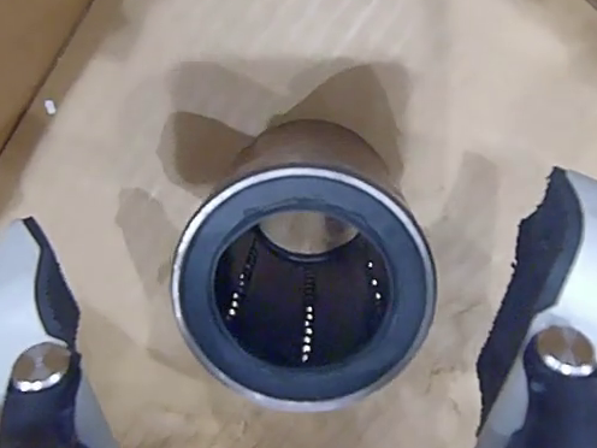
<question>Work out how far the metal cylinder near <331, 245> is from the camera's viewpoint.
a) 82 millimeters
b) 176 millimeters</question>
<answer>b</answer>
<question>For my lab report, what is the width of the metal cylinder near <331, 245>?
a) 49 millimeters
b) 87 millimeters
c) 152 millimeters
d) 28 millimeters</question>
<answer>a</answer>
